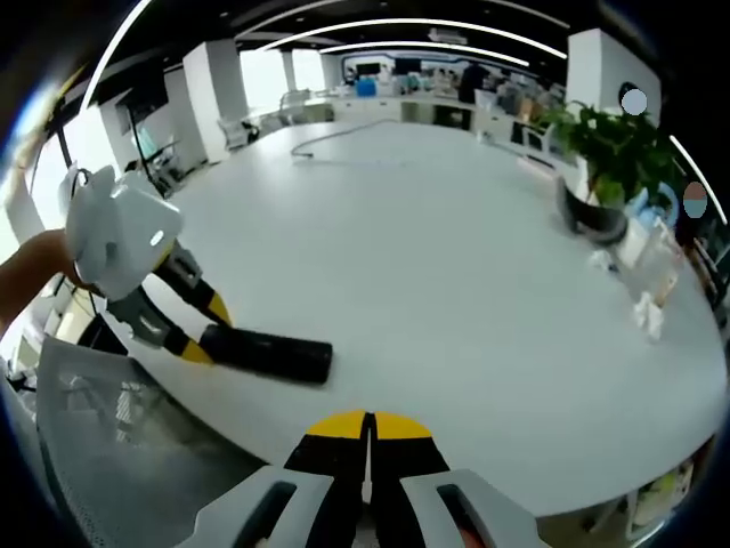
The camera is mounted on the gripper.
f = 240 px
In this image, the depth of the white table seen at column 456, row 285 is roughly 0.25 metres.
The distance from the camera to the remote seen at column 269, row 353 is 0.20 metres.
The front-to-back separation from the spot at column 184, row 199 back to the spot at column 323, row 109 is 1.82 metres.
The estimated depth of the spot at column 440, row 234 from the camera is 0.31 metres.
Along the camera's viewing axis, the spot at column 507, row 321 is 0.22 metres out.
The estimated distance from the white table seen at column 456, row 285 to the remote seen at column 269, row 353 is 0.20 metres.
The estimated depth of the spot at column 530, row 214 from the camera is 0.35 metres.
